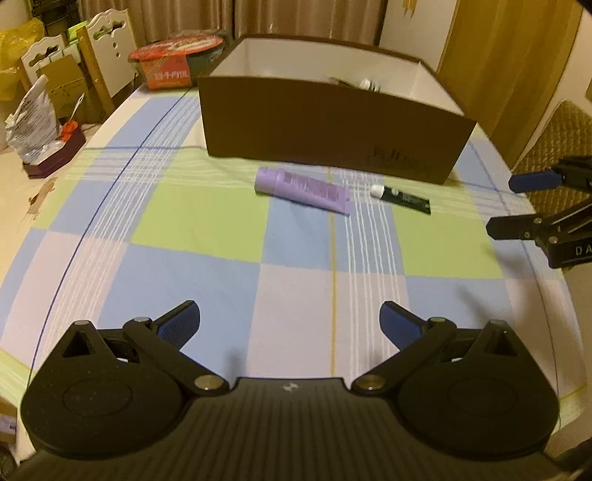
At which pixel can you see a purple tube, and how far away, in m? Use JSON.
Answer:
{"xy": [303, 189], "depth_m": 0.300}

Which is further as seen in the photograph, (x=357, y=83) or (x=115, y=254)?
(x=357, y=83)

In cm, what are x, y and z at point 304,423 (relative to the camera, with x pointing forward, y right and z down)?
(4.7, 0.3, 3.8)

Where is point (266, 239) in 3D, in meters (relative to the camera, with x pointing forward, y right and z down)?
(0.278, -0.024, 0.003)

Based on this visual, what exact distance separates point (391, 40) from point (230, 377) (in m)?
1.409

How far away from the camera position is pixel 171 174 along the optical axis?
1.077 feet

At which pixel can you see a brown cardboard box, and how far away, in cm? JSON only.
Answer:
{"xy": [332, 130], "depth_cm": 30.8}

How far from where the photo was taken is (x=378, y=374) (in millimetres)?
63

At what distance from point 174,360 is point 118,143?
0.432m

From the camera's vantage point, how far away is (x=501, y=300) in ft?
0.806

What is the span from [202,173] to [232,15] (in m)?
1.403

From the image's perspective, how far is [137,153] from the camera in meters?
0.354

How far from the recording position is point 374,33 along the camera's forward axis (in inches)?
45.00

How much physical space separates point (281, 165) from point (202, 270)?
175 millimetres

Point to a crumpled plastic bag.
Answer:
(33,123)

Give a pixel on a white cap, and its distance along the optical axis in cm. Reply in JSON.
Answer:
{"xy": [377, 191], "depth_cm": 31.9}

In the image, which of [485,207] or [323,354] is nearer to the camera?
[323,354]

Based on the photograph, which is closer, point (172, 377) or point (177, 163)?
point (172, 377)

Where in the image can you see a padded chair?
(554,148)

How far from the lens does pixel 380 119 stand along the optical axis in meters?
0.287

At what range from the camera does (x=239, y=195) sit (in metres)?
0.312

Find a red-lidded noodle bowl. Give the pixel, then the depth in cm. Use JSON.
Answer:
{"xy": [178, 67], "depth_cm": 42.6}

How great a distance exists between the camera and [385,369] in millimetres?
65
